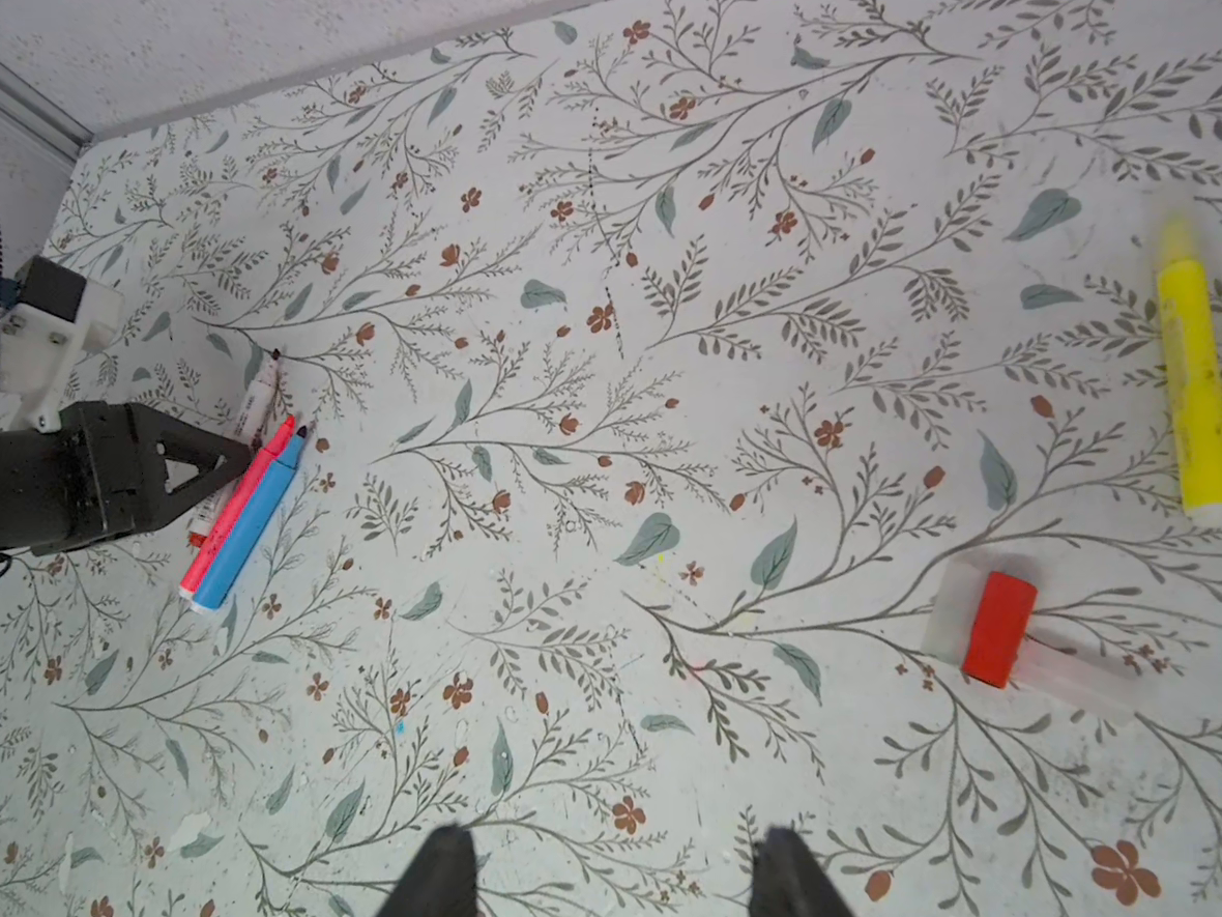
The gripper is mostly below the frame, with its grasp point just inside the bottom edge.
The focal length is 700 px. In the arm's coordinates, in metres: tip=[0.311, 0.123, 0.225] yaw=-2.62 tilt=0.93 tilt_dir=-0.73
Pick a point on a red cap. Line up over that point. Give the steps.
Red cap: pixel (1005, 598)
Spot straight below the gripper: (821, 807)
Gap right in the picture ≈ 0.078 m
Gap up in the picture ≈ 0.068 m
Picture right, in the arm's axes = (cos(yaw), sin(yaw)) = (cos(-2.62), sin(-2.62)) = (-0.867, -0.498)
Picture up, in the arm's axes = (-sin(yaw), cos(yaw)) = (0.498, -0.867)
Move = gap right × picture right + gap up × picture up = 0.078 × (-0.867, -0.498) + 0.068 × (0.498, -0.867) = (-0.034, -0.098) m
Target = tip + move = (0.311, 0.123) + (-0.034, -0.098) = (0.277, 0.025) m
Distance to move = √((-0.034)² + (-0.098)²) = 0.104 m
Lined up already (within 0.02 m)? 0.104 ≥ 0.02, so no
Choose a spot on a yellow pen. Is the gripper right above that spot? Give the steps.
Yellow pen: pixel (1197, 403)
Spot straight below the gripper: (821, 807)
Gap right in the picture ≈ 0.154 m
Gap up in the picture ≈ 0.127 m
Picture right, in the arm's axes = (cos(yaw), sin(yaw)) = (cos(-2.62), sin(-2.62)) = (-0.867, -0.498)
Picture up, in the arm's axes = (-sin(yaw), cos(yaw)) = (0.498, -0.867)
Move = gap right × picture right + gap up × picture up = 0.154 × (-0.867, -0.498) + 0.127 × (0.498, -0.867) = (-0.070, -0.187) m
Target = tip + move = (0.311, 0.123) + (-0.070, -0.187) = (0.241, -0.064) m
Distance to move = √((-0.070)² + (-0.187)²) = 0.200 m
Lined up (within 0.02 m)? 0.200 ≥ 0.02, so no
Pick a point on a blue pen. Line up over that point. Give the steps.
Blue pen: pixel (259, 511)
Spot straight below the gripper: (821, 807)
Gap right in the picture ≈ -0.319 m
Gap up in the picture ≈ 0.158 m
Picture right, in the arm's axes = (cos(yaw), sin(yaw)) = (cos(-2.62), sin(-2.62)) = (-0.867, -0.498)
Picture up, in the arm's axes = (-sin(yaw), cos(yaw)) = (0.498, -0.867)
Move = gap right × picture right + gap up × picture up = -0.319 × (-0.867, -0.498) + 0.158 × (0.498, -0.867) = (0.355, 0.022) m
Target = tip + move = (0.311, 0.123) + (0.355, 0.022) = (0.666, 0.145) m
Distance to move = √(0.355² + 0.022²) = 0.356 m
Lined up already (within 0.02 m)? 0.356 ≥ 0.02, so no
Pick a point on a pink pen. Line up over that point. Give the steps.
Pink pen: pixel (280, 442)
Spot straight below the gripper: (821, 807)
Gap right in the picture ≈ -0.310 m
Gap up in the picture ≈ 0.200 m
Picture right, in the arm's axes = (cos(yaw), sin(yaw)) = (cos(-2.62), sin(-2.62)) = (-0.867, -0.498)
Picture up, in the arm's axes = (-sin(yaw), cos(yaw)) = (0.498, -0.867)
Move = gap right × picture right + gap up × picture up = -0.310 × (-0.867, -0.498) + 0.200 × (0.498, -0.867) = (0.368, -0.019) m
Target = tip + move = (0.311, 0.123) + (0.368, -0.019) = (0.679, 0.104) m
Distance to move = √(0.368² + (-0.019)²) = 0.368 m
Lined up already (within 0.02 m)? 0.368 ≥ 0.02, so no
